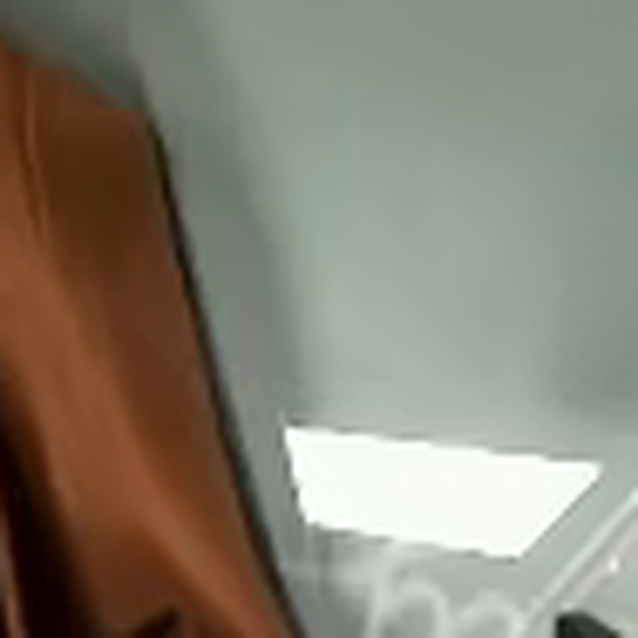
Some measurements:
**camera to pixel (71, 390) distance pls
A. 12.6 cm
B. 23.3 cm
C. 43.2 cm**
B

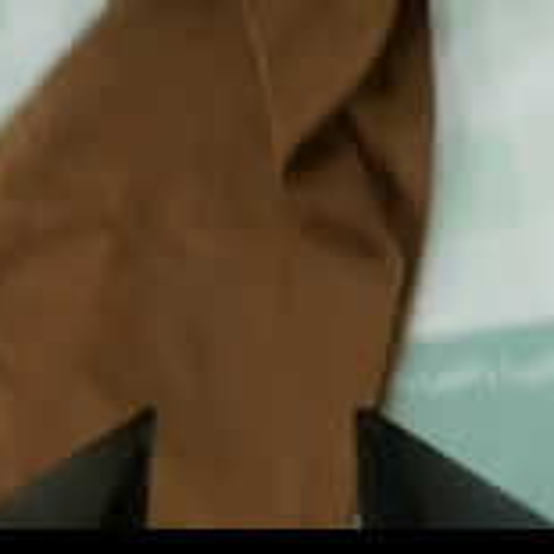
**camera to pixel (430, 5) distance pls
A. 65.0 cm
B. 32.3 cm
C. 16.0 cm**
B

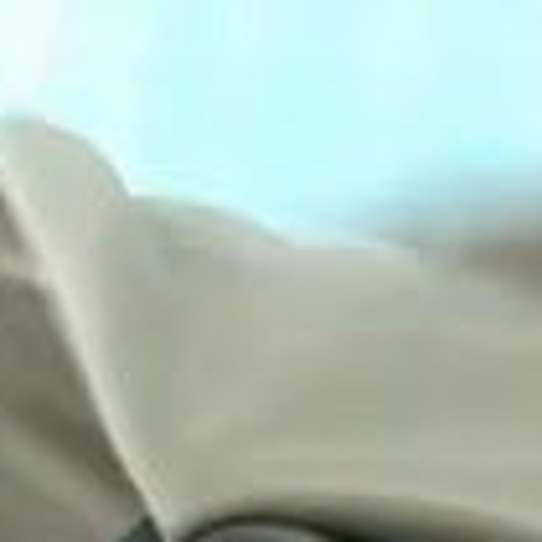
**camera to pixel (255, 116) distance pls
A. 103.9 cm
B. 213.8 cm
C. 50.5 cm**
C

